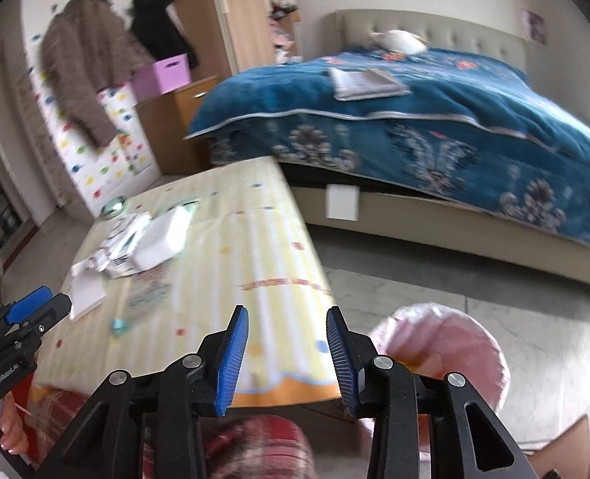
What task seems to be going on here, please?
Possibly clearing items off the table
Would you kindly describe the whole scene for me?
Black grippers with blue tips reach in from the bottom and left of the view, near a table with a striped, dotted cover that holds some white items and other small things. A bin with a pink liner stands on the grey tiled floor to the right. Behind them are a bed with patterned blue bedding, wooden furniture with a purple box on it, and clothes hanging on the left.
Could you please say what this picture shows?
A bedroom is seen from behind black gripper jaws with blue tips, with a small covered table, a lined bin and a bed with blue bedding in view.
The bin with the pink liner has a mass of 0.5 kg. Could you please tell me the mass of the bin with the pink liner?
The bin with the pink liner has a mass of 0.5 kg.
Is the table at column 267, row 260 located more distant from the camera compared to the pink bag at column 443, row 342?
no
